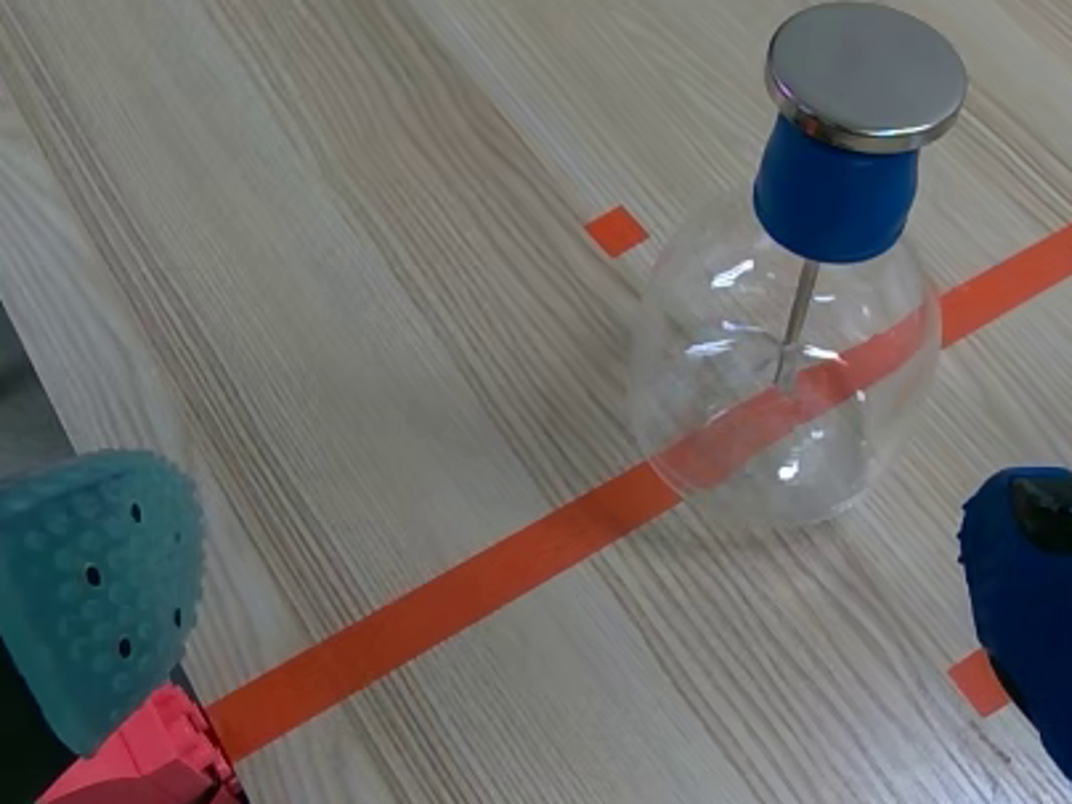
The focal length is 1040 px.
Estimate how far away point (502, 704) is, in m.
0.314
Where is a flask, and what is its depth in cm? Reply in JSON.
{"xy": [786, 319], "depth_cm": 27.6}
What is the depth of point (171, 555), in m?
0.109
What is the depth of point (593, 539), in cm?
34.2
